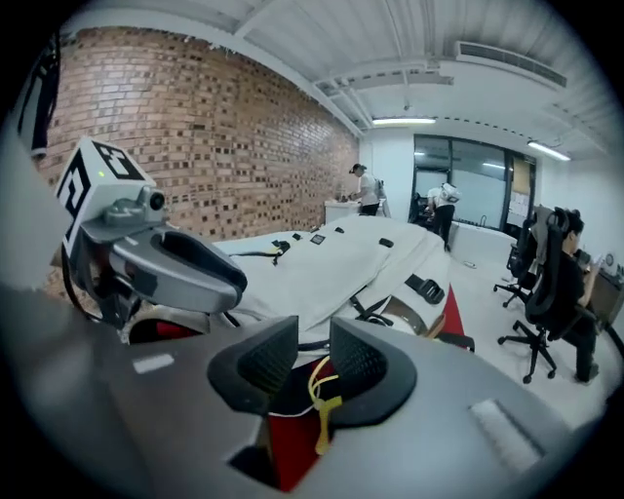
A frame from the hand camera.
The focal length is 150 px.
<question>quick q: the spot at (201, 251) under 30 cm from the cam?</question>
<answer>yes</answer>
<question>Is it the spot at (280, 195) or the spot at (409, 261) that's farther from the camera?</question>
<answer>the spot at (280, 195)</answer>
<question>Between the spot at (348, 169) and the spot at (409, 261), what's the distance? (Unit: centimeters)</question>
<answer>approx. 327 cm</answer>
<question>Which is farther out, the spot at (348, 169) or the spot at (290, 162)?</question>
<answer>the spot at (348, 169)</answer>
